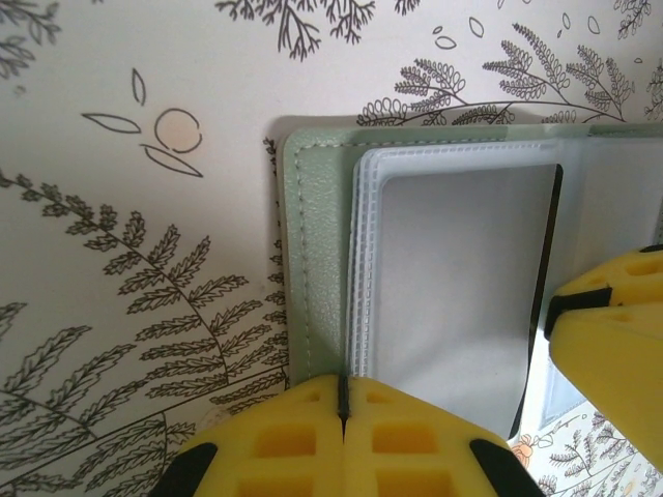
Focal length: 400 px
From the lens, the spot at [133, 354] is about 7 cm away.
The spot at [175, 145] sits 7 cm from the camera.
From the spot at [175, 145] to the spot at [338, 75] it is 3 cm.
In this image, the depth of the spot at [338, 75] is roughly 8 cm.
Along the camera's viewing axis, the spot at [385, 143] is 9 cm out.
